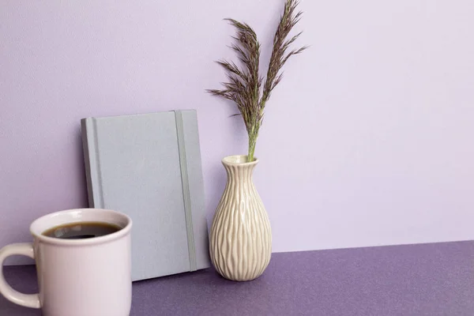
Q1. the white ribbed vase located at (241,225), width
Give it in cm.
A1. 6.1 centimetres

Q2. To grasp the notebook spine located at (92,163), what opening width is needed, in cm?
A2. 1.5 centimetres

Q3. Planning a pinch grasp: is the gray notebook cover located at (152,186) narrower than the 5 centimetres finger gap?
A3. no

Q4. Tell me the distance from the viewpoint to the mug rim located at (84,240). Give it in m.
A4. 0.659 metres

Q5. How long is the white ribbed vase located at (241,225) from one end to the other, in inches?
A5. 5.1 inches

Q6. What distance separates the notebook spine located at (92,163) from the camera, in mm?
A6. 778 millimetres

